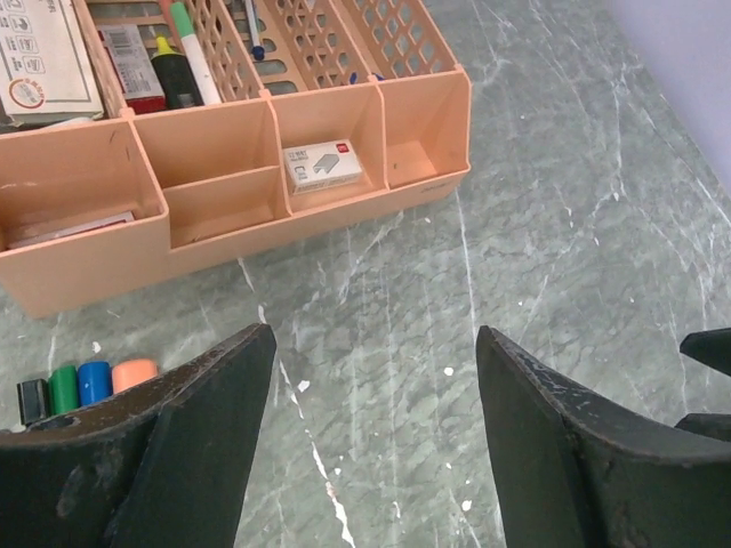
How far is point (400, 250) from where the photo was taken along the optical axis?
0.403m

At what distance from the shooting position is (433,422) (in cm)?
35.5

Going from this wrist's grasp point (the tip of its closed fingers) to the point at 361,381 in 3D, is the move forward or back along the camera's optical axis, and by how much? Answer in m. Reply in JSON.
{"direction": "forward", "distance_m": 0.201}

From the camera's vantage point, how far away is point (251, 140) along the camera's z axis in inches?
13.10

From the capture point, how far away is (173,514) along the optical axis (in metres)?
0.085

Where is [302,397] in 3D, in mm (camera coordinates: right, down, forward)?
(-42, 83, 333)

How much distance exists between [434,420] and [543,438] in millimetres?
287

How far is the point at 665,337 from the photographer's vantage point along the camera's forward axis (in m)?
0.462

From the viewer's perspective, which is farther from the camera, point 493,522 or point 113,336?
point 493,522

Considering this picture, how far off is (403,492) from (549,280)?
23.1 cm

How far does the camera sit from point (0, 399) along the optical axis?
28.3cm

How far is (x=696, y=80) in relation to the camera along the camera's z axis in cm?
64.3

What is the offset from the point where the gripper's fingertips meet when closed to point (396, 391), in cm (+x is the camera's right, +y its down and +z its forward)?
(2.0, 6.6, 20.7)

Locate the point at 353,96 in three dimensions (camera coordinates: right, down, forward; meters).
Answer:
(-0.008, -0.123, 0.344)

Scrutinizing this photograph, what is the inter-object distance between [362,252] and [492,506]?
0.210m

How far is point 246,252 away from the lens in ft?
1.165

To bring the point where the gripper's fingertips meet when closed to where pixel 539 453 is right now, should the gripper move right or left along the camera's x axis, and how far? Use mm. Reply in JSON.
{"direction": "right", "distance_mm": 27}

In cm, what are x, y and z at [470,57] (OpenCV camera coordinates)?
(11.4, -23.4, 52.7)

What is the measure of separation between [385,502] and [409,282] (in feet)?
0.533

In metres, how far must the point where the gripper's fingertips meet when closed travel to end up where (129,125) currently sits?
0.204

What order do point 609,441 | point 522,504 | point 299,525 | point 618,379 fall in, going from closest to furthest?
point 609,441 → point 522,504 → point 299,525 → point 618,379

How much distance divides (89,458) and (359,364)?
11.72 inches

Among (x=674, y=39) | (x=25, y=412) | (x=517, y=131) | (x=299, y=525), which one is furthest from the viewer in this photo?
(x=674, y=39)

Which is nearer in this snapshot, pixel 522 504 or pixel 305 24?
pixel 522 504

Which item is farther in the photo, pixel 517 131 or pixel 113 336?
pixel 517 131

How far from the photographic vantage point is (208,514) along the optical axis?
0.100 meters

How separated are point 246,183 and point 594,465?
29.7 cm
